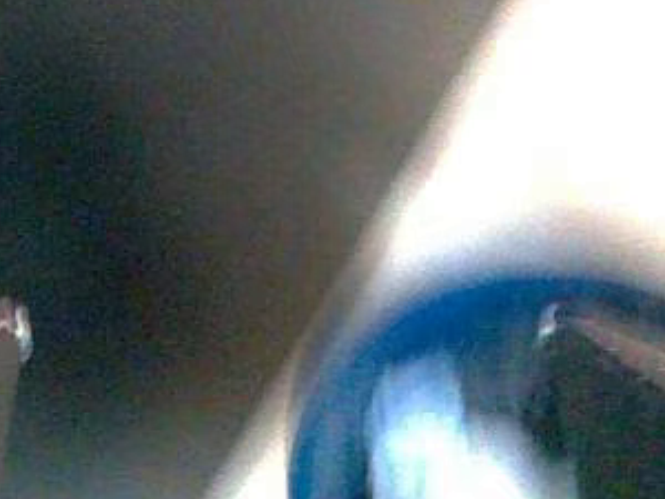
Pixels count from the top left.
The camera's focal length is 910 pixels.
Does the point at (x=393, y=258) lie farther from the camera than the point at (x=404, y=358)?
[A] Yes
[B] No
A
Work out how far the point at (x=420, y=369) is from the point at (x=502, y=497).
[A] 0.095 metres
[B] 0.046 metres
A
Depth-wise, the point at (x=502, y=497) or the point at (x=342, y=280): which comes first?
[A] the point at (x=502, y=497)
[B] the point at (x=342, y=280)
A
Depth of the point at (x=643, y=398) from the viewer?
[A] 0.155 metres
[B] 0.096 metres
B
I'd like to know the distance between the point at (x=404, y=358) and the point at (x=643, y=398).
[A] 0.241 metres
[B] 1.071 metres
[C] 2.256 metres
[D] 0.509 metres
D
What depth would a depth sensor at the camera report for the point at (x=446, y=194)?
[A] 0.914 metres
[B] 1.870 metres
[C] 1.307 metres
A
